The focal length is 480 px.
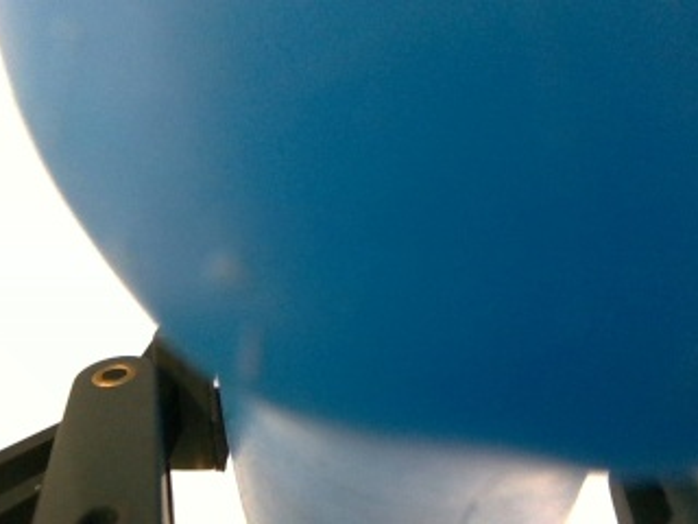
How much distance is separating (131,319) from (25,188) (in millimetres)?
138

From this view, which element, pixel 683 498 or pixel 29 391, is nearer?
pixel 683 498

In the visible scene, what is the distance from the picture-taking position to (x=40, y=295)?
206 millimetres

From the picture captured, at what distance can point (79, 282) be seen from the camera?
0.694 ft

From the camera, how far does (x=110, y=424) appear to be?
59mm

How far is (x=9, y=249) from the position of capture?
0.748 ft

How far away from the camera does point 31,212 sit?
0.249 metres

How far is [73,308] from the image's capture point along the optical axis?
20.0 centimetres

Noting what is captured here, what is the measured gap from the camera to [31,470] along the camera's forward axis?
63 mm

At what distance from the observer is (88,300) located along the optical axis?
20.4 centimetres

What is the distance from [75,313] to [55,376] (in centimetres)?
3.2

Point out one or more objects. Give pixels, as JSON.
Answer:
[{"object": "bottle", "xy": [470, 206]}]

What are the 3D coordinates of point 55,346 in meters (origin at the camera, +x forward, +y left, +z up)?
(0.186, 0.120, -0.034)

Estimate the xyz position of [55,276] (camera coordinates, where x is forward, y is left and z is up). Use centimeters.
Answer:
(21.5, 13.8, -0.7)

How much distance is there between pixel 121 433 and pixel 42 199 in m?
0.254
